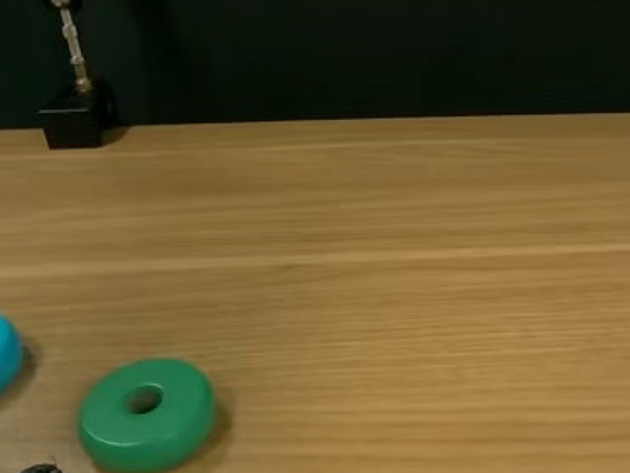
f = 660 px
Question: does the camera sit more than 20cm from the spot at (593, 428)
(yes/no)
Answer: Yes

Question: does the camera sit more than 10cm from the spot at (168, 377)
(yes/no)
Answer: Yes

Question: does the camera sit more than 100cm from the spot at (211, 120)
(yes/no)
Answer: No

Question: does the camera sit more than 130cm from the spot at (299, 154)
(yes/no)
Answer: No

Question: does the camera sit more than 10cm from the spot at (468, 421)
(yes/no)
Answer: Yes

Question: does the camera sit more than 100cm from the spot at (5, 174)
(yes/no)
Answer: No

